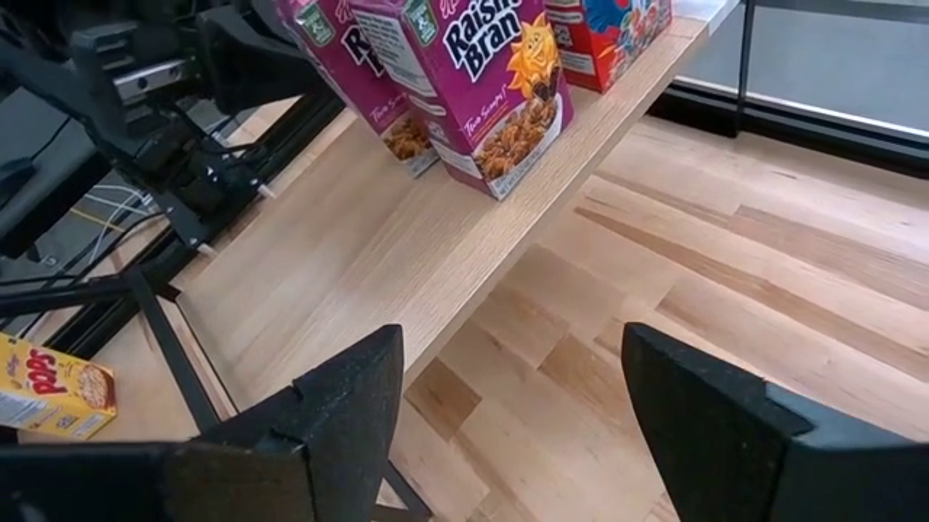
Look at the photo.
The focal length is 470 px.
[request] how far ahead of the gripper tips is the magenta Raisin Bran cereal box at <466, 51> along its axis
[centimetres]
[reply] 13.2
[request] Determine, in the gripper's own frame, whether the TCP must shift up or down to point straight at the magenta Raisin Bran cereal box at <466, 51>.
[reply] up
